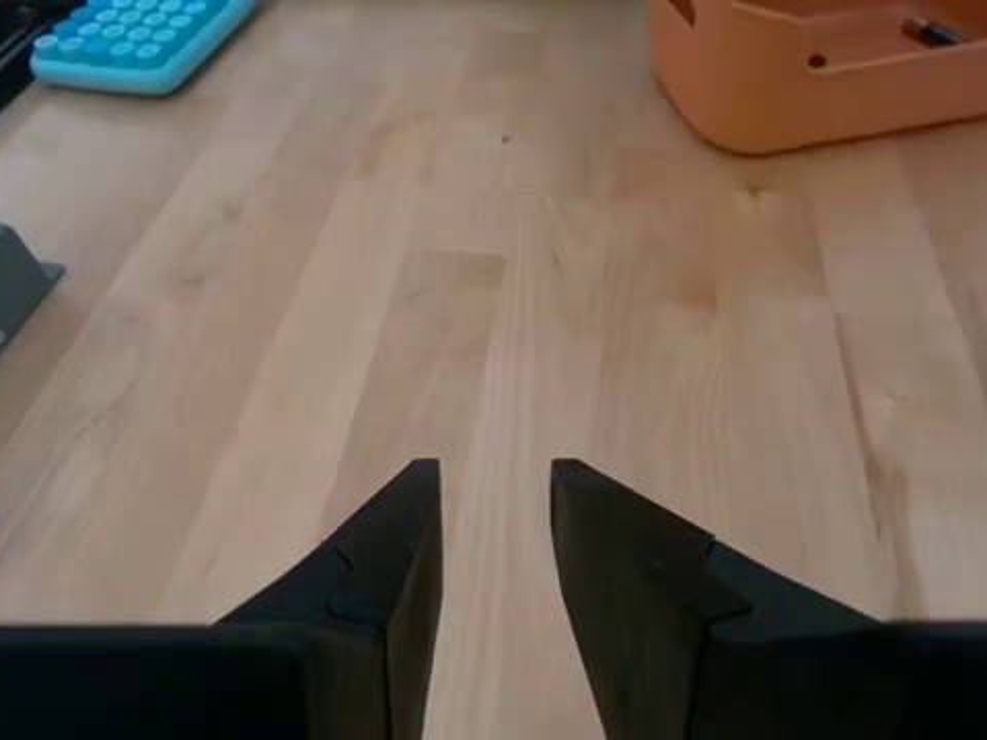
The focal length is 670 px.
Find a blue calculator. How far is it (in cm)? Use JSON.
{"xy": [132, 44], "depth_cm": 41.6}
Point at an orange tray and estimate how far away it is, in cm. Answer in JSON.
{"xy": [790, 72], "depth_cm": 29.3}
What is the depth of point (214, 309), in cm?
30.6
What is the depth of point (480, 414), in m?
0.259
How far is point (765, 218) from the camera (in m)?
0.312
